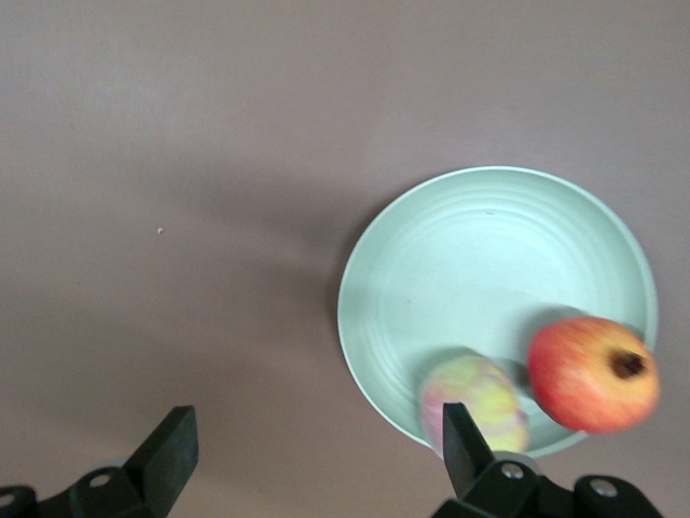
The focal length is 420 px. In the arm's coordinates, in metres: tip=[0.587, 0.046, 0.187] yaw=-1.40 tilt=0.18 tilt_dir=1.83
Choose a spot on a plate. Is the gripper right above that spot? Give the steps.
Plate: at (487, 254)
Going straight down, the gripper lands at: (371, 306)
Offset right in the image ~ 0.089 m
Offset up in the image ~ 0.041 m
Image right, in the arm's axes = (cos(yaw), sin(yaw)) = (cos(-1.40), sin(-1.40)) = (0.170, -0.985)
Image up, in the arm's axes = (-sin(yaw), cos(yaw)) = (0.985, 0.170)
Move = offset right * image right + offset up * image up = 0.089 * (0.170, -0.985) + 0.041 * (0.985, 0.170) = (0.056, -0.081) m
Target = tip + move = (0.587, 0.046) + (0.056, -0.081) = (0.643, -0.035) m
Distance to move = sqrt(0.056**2 + (-0.081)**2) = 0.098 m
Lined up (within 0.02 m)? 0.098 >= 0.02, so no
